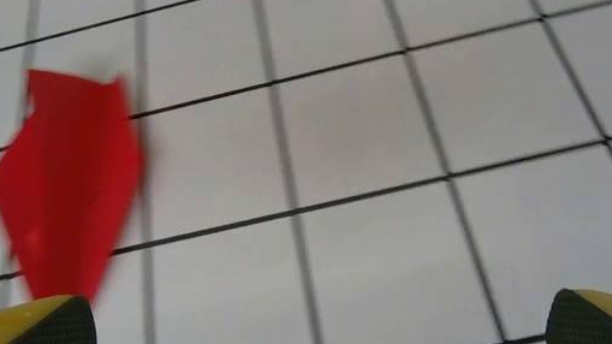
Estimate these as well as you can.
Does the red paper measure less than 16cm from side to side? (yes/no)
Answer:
yes
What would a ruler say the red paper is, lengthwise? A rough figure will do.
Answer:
15cm
